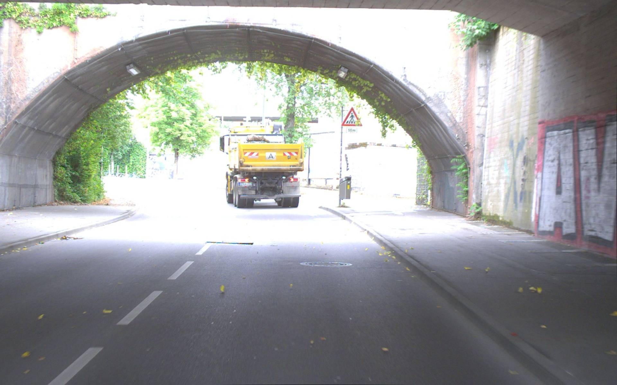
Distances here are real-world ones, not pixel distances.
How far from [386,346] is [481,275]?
582 centimetres

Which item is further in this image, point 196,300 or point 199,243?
point 199,243

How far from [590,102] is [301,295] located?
9207 millimetres

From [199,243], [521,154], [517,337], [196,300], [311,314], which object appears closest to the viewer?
[517,337]

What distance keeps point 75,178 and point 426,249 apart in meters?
23.7

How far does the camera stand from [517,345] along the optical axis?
9.33 m

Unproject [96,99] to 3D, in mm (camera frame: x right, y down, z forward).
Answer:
(-7147, -3025, 37462)

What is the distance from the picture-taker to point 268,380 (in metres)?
8.08

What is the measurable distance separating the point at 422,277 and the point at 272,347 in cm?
676

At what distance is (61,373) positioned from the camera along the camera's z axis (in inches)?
326

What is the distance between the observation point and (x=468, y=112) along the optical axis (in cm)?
3207

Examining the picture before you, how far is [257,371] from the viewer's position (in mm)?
8464

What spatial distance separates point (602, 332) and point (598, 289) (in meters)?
3.72

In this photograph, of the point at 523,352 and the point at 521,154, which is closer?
the point at 523,352

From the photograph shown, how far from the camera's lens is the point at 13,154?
33.1 meters

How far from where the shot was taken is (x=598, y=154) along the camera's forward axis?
19.8 metres

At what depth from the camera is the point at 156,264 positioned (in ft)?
58.3

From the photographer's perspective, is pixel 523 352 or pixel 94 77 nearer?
pixel 523 352

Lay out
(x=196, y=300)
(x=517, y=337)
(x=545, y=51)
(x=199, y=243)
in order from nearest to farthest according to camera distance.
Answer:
(x=517, y=337) < (x=196, y=300) < (x=199, y=243) < (x=545, y=51)

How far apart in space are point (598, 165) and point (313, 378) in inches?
501

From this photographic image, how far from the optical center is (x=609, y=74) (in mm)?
19129

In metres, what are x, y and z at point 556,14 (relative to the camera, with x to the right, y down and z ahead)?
(4.74, -3.29, 20.90)

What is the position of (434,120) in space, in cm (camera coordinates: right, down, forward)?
(403, -214, 3457)
